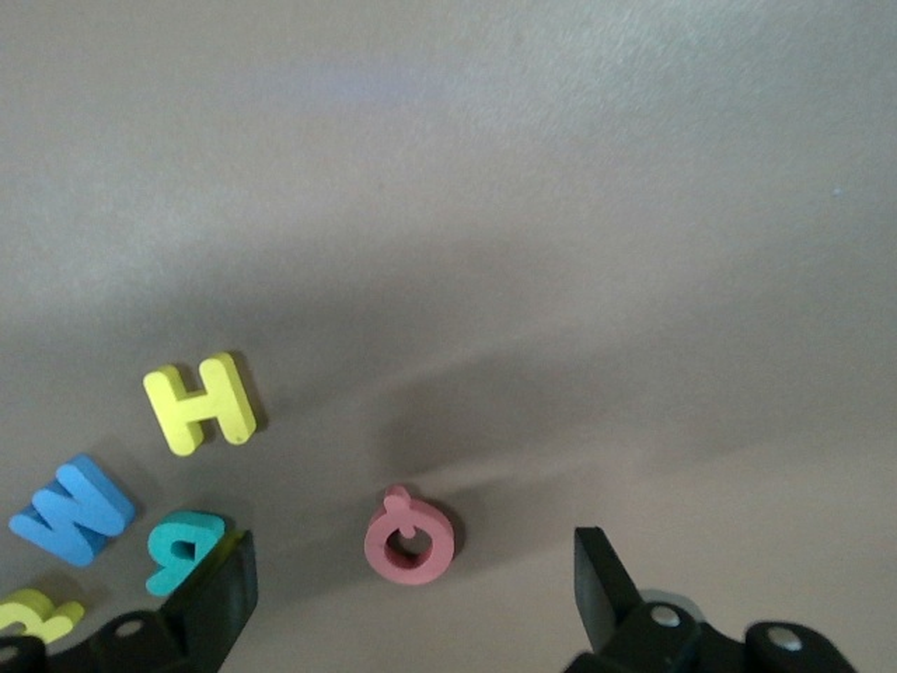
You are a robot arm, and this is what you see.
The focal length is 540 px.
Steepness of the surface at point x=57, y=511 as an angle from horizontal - 1°
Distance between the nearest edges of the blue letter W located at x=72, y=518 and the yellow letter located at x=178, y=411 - 3.3cm
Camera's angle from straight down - 16°
